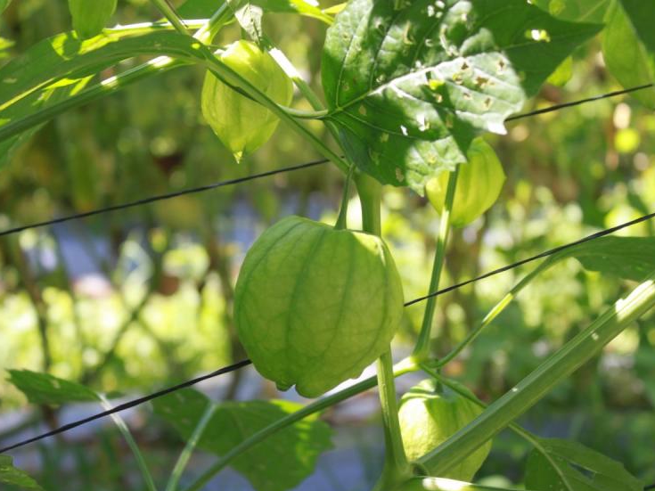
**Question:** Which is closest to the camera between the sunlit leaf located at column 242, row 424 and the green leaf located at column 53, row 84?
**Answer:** green leaf

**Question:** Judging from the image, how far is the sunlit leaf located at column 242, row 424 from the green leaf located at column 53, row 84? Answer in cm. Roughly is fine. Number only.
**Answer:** 23

